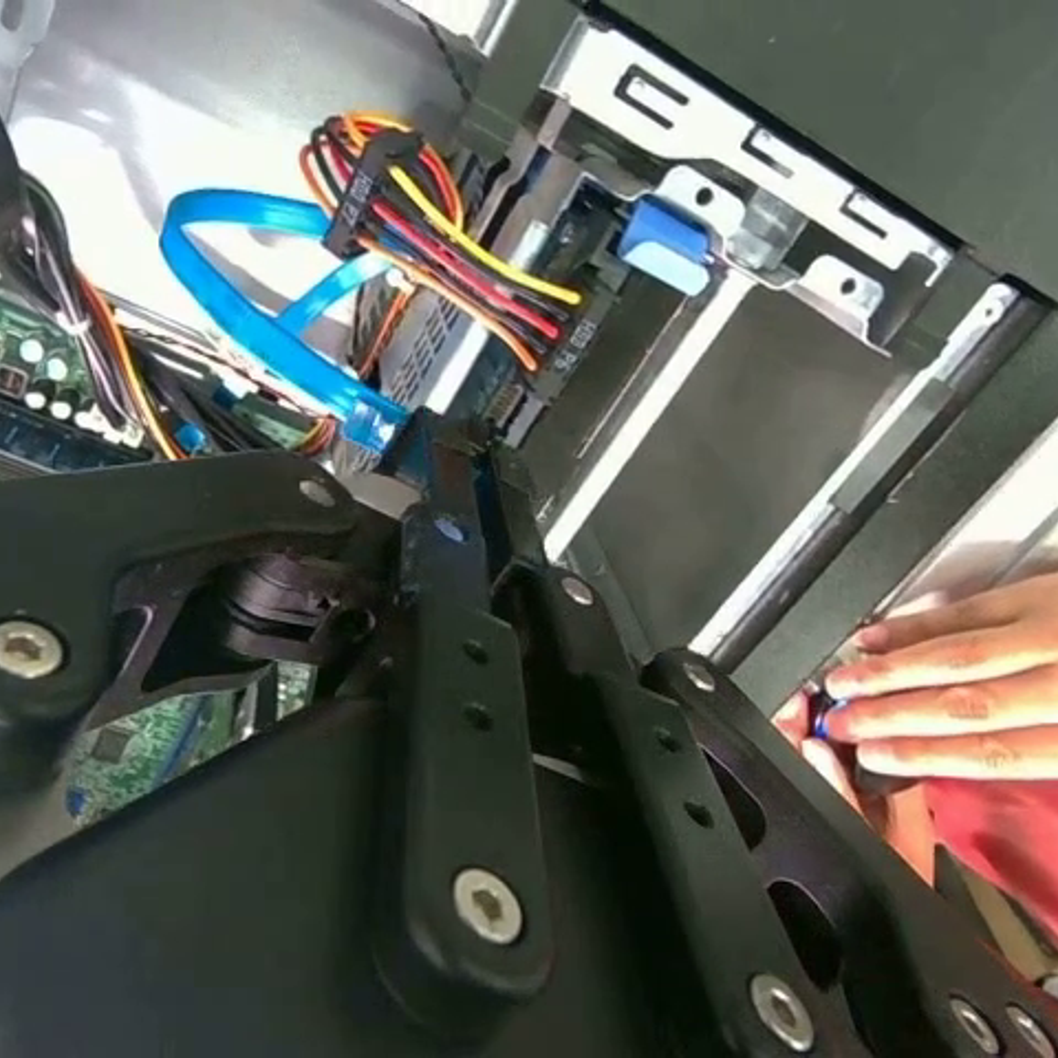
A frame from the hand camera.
Do you know how wide the small blue latch at column 662, row 243 is?

0.016 m.

What is the distance between the camera and the small blue latch at column 662, row 243?

0.159 m.

